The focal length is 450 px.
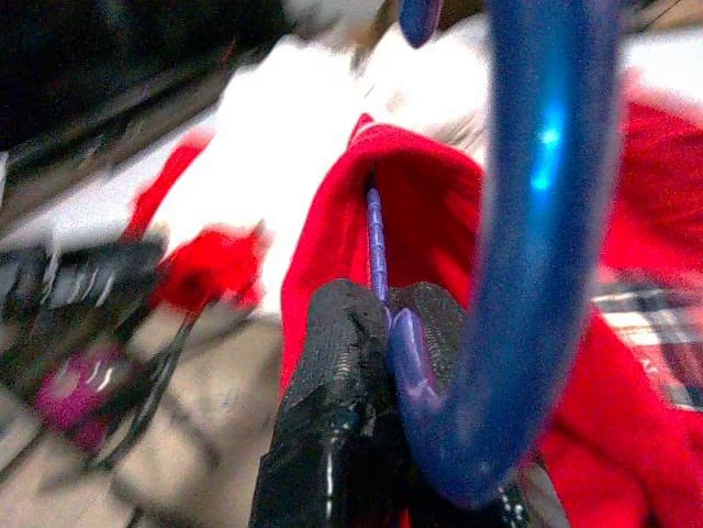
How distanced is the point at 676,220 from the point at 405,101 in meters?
0.323

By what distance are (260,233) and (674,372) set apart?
0.362 m

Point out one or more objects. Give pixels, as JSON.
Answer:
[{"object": "blue hanger", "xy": [515, 254]}]

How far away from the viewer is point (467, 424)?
0.054 metres

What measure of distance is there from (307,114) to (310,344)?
18.95 inches

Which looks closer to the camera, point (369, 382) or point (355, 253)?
point (369, 382)

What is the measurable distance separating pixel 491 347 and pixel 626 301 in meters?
0.328

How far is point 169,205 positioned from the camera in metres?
0.532

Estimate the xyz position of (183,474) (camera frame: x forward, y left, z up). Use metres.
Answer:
(0.867, 0.328, -0.417)

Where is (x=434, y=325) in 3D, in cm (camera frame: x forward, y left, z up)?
(6.8, -1.3, -1.0)

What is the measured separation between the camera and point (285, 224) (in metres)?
0.467

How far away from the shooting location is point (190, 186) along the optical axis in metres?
0.540

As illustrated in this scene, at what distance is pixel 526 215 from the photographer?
45 mm

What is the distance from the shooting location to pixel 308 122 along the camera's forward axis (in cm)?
50.7

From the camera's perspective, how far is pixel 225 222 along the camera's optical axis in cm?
46.6

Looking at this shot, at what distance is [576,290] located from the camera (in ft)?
0.149

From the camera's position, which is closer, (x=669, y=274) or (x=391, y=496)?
(x=391, y=496)

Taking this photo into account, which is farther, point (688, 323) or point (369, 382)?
point (688, 323)
